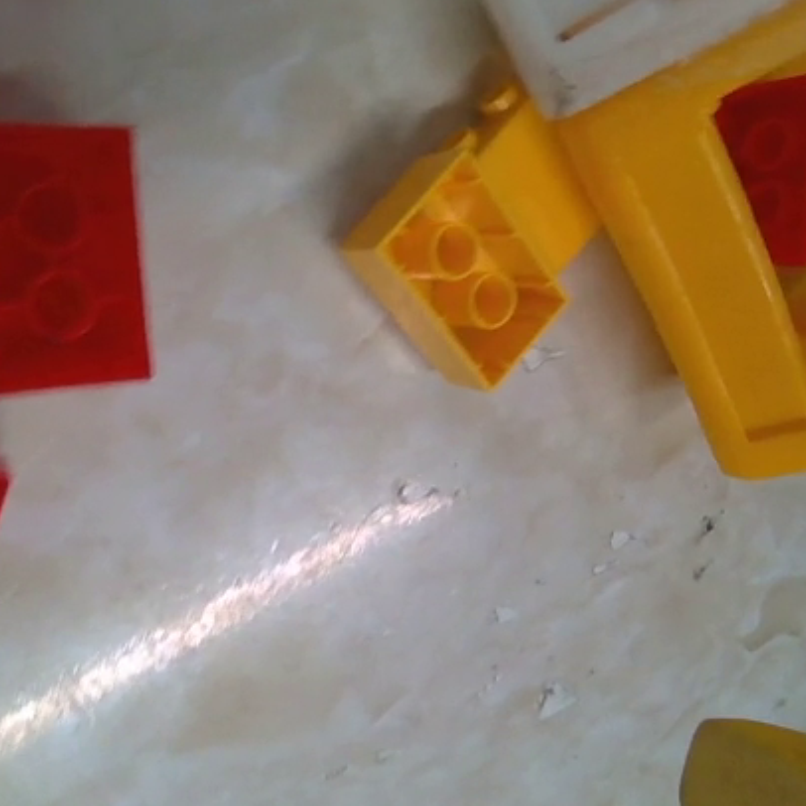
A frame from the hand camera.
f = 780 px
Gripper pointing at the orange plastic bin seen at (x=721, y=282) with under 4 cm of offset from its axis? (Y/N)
N
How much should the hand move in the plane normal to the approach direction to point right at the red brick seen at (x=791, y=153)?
right: 5.1 in / up: 2.2 in
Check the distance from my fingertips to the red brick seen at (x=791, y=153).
8.1 in
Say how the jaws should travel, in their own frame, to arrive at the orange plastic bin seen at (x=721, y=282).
right: 4.0 in / up: 1.2 in / forward: 4.7 in
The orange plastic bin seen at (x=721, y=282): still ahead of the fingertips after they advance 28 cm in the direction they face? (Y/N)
N
